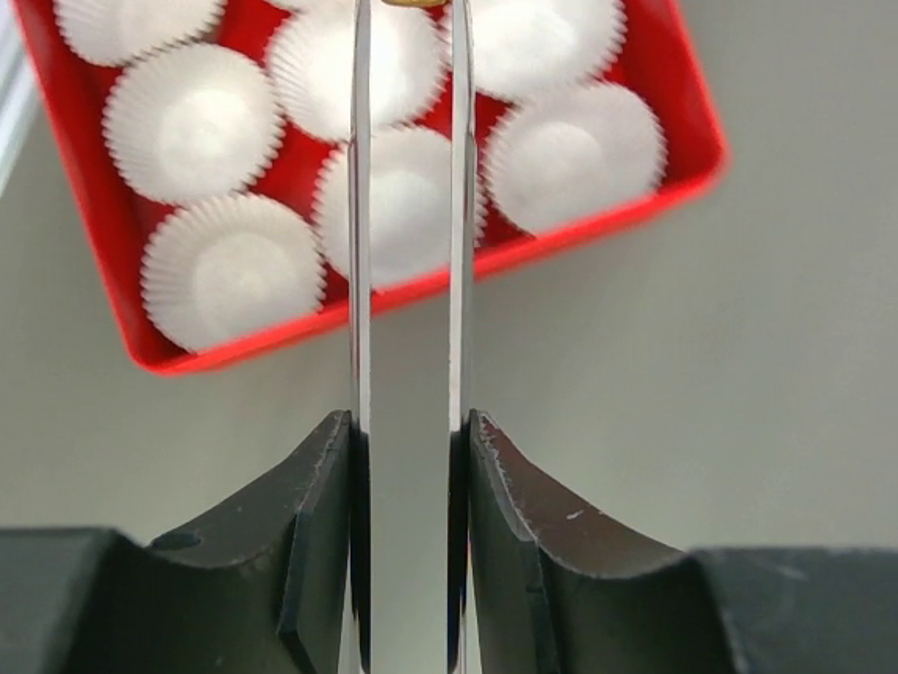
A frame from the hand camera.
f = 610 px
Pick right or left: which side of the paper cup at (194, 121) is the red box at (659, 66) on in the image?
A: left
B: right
B
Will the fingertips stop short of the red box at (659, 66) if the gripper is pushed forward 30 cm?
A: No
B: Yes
A
